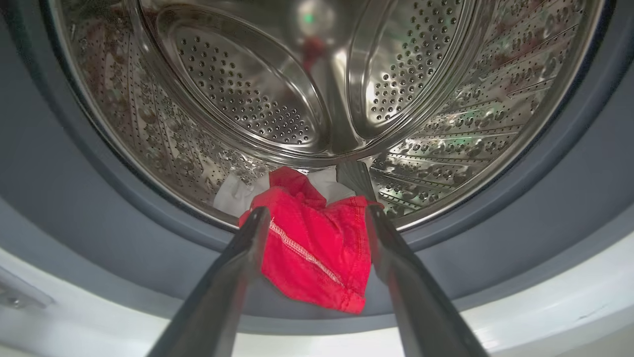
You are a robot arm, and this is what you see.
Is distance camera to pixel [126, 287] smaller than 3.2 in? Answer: no
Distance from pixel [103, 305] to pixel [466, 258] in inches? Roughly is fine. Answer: about 9 in
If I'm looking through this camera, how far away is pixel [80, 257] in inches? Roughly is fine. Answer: about 5 in
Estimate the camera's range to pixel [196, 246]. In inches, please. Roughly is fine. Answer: about 8 in
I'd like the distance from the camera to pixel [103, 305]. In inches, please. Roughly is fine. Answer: about 5 in
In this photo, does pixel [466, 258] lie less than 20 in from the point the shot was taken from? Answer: yes
